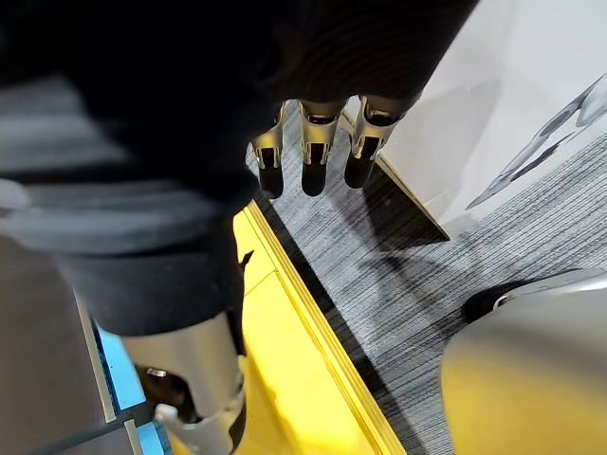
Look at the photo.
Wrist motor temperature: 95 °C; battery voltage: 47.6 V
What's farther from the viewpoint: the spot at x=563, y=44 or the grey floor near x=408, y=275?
the grey floor near x=408, y=275

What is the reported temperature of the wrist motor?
95 °C

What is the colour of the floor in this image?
The floor is grey with darker streaks.

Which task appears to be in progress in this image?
Unclear; no object is visibly being manipulated.

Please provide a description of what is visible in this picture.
A robotic hand with dark coverings and metallic fingers is seen close to the camera, above a bright yellow surface and a streaked grey floor, with a white surface at the upper right.

